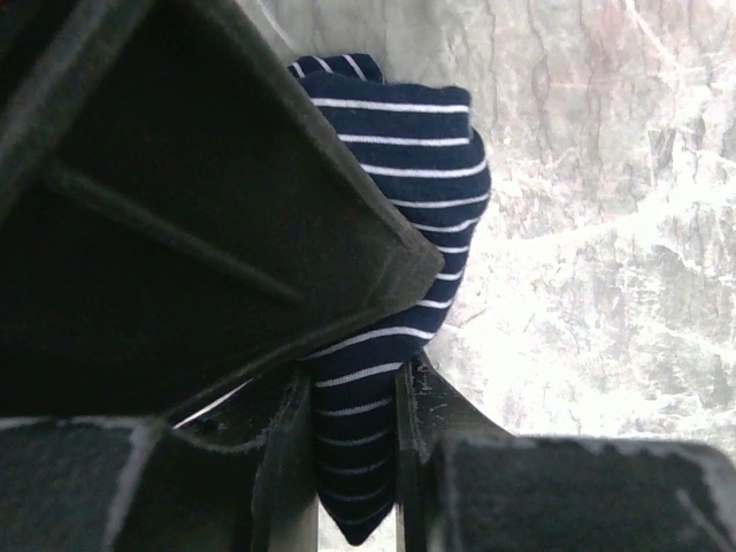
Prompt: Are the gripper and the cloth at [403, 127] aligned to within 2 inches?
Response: no

